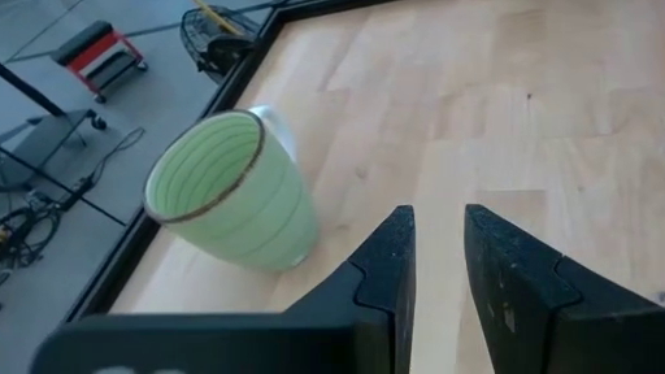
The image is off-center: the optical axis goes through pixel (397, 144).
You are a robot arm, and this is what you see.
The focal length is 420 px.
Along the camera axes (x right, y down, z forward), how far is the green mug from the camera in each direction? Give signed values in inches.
[-3.7, 1.1, 9.2]

